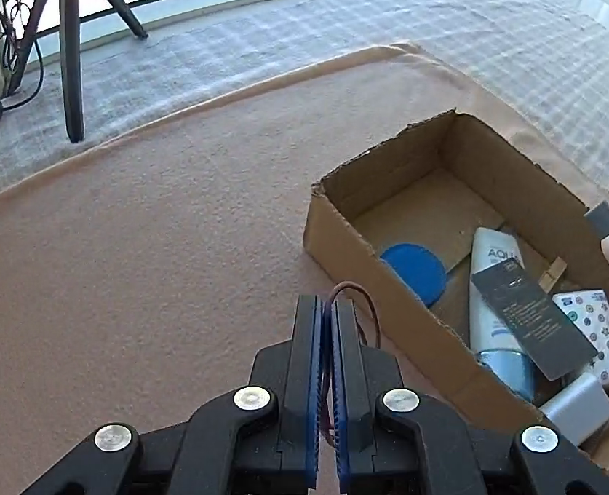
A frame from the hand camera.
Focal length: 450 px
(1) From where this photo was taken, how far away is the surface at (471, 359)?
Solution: approximately 0.233m
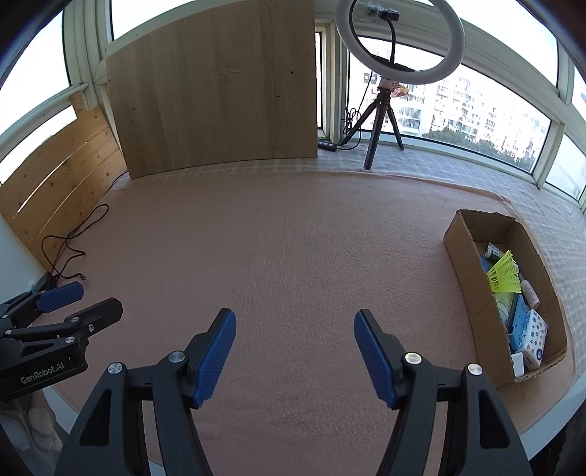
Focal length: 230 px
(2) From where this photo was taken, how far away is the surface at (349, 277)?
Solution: approximately 0.285m
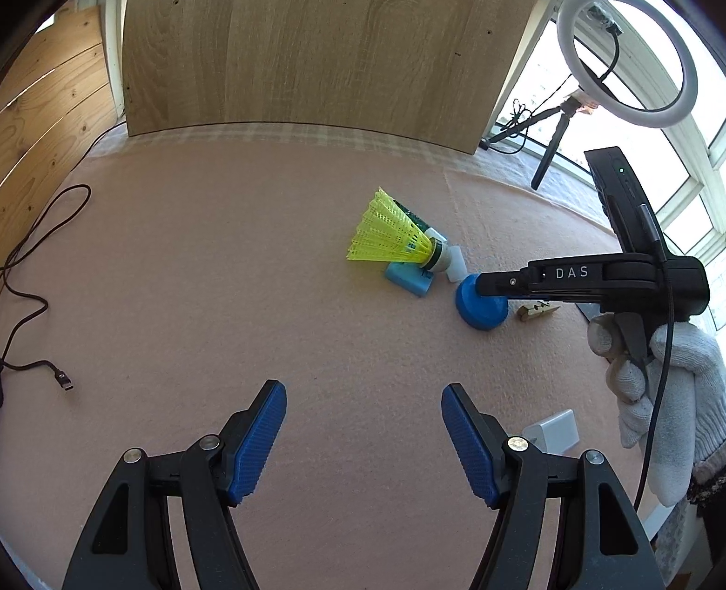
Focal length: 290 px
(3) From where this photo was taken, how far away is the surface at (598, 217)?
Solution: approximately 0.482m
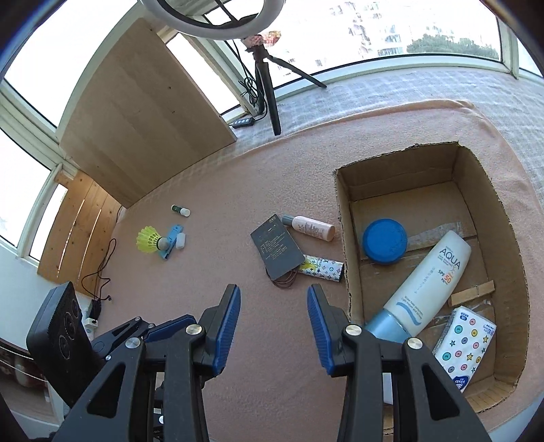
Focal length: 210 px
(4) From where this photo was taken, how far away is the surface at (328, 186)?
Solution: approximately 0.284m
